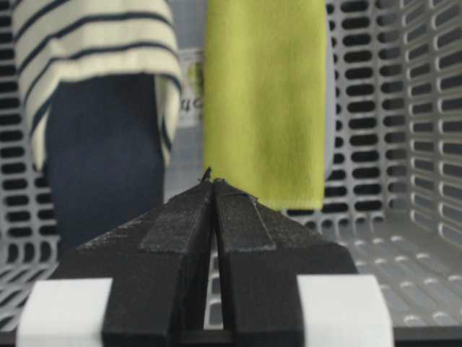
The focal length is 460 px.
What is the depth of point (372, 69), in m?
0.397
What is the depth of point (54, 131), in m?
0.309
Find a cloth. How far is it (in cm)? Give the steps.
Pixel: (263, 100)
Opposite edges: (203, 105), (326, 105)
Apparent span = 326 - 203 = 123 px
Physical span: about 8.1 cm
Distance from the camera = focal length * physical span / apparent span = 460 * 8.1 / 123 = 30.3 cm
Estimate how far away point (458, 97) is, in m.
0.316
